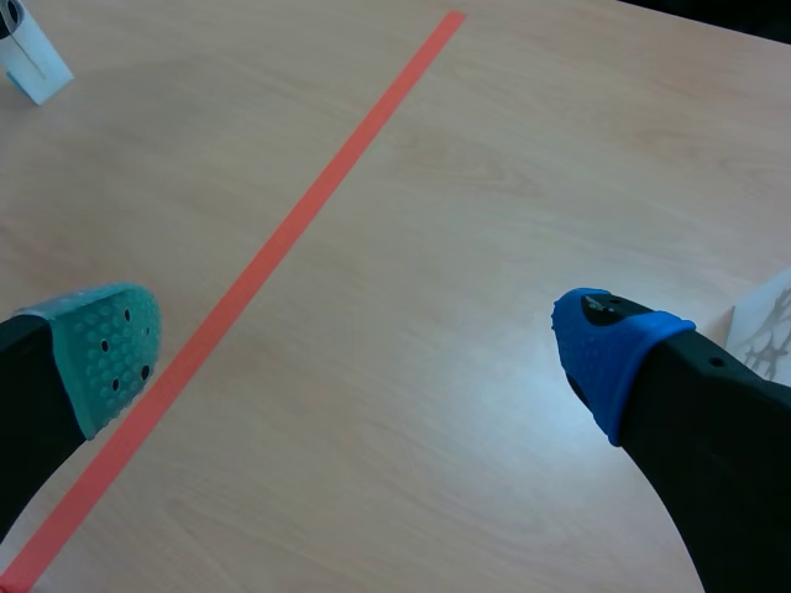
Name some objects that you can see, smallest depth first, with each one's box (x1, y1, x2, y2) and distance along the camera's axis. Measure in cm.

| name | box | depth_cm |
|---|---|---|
| white marbled box | [725, 268, 791, 385] | 29.1 |
| red tape strip | [0, 11, 465, 593] | 29.3 |

